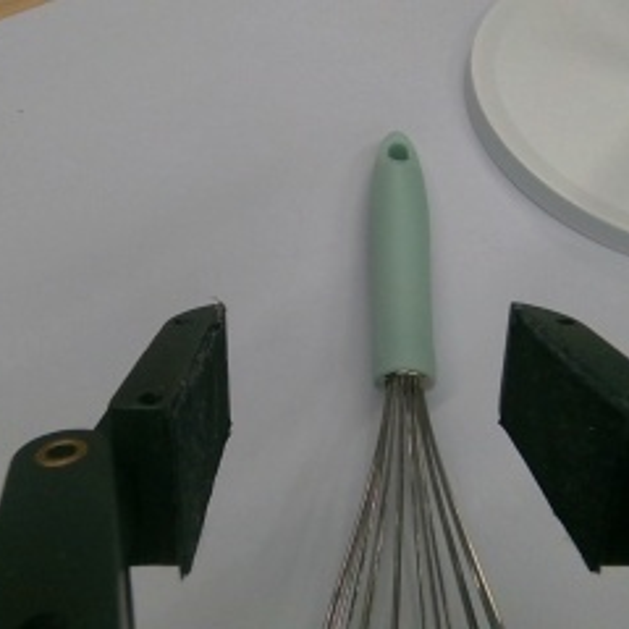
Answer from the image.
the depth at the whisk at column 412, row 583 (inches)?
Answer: 6.9 inches
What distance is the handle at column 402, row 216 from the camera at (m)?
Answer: 0.221 meters
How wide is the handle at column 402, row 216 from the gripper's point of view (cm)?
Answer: 2.1 centimeters
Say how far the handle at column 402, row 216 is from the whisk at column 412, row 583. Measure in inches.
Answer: 5.1 inches
